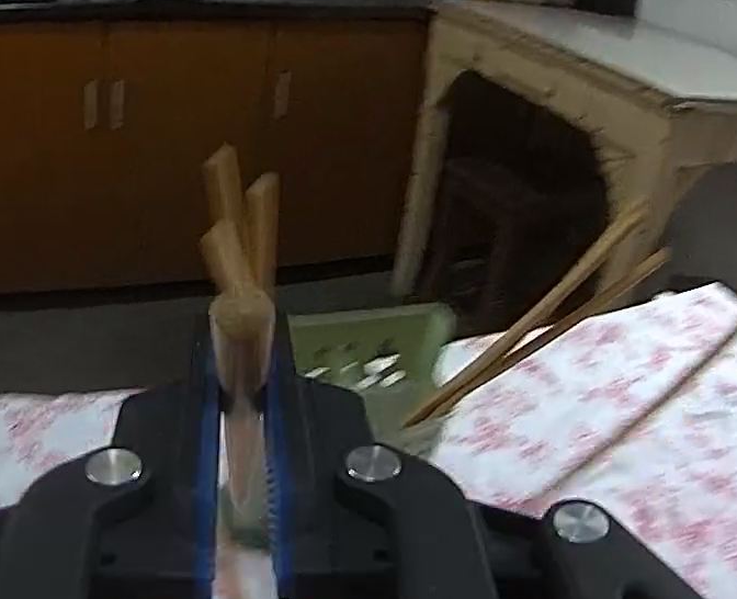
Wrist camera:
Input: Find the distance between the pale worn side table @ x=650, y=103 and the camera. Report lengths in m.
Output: 0.99
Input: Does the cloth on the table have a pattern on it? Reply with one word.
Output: Yes
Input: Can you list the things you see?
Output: Gripper, wooden sticks, green basket, patterned cloth, cabinets, pale table, stool
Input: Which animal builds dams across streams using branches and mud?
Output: The beaver
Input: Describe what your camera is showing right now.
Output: A black gripper is holding some wooden sticks above a table with a pink-and-white cloth, with a green basket, more sticks, wooden cabinets and a pale table beyond.
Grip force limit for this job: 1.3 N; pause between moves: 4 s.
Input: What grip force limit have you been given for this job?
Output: 1.3 N
